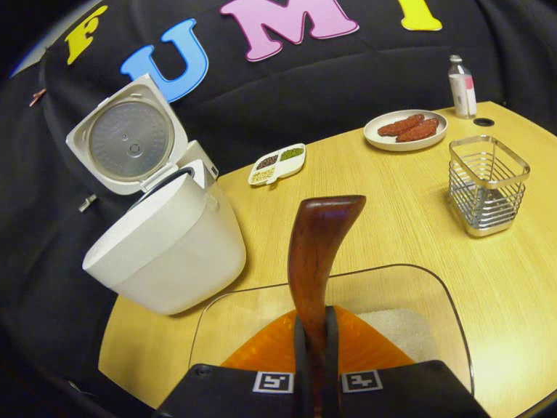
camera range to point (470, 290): 17 centimeters.
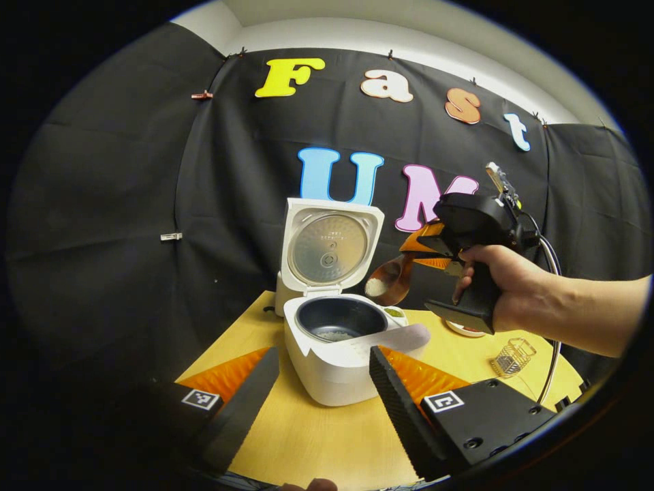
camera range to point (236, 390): 8 centimeters.
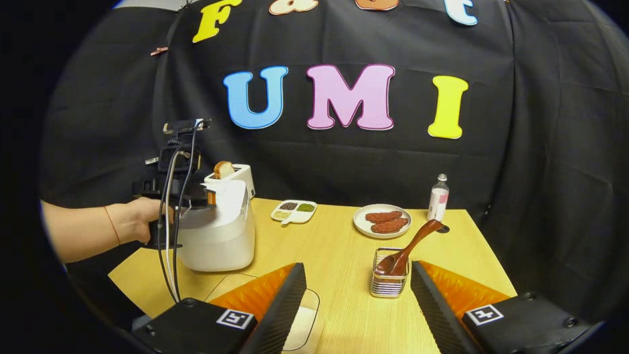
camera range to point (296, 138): 90 centimeters.
